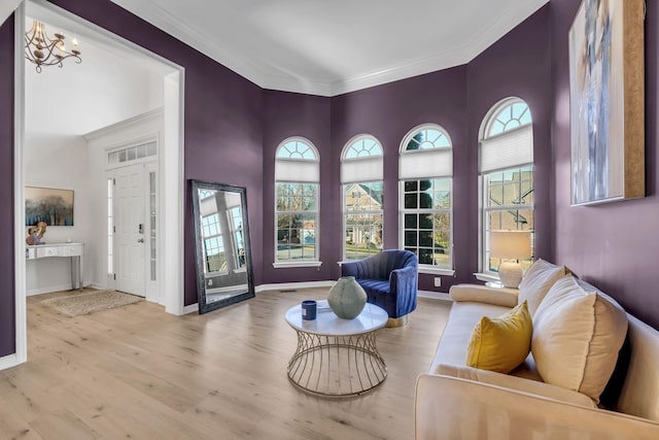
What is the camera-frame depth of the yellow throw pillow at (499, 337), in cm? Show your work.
Opposite edges: (508, 311), (508, 373)
Physical size parallel to the image plane ~ 26.9 cm
Size in the image = 373 - 311 = 62 px
Focal length ~ 310 px
Distance = focal length * physical size / size in the image = 310 * 26.9 / 62 = 134.5 cm
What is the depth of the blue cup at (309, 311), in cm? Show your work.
Opposite edges: (309, 299), (309, 320)
Physical size parallel to the image plane ~ 15.7 cm
Size in the image = 320 - 299 = 21 px
Distance = focal length * physical size / size in the image = 310 * 15.7 / 21 = 231.8 cm
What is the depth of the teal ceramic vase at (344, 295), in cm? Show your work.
Opposite edges: (347, 276), (347, 319)
Physical size parallel to the image plane ~ 33.0 cm
Size in the image = 319 - 276 = 43 px
Distance = focal length * physical size / size in the image = 310 * 33.0 / 43 = 237.9 cm
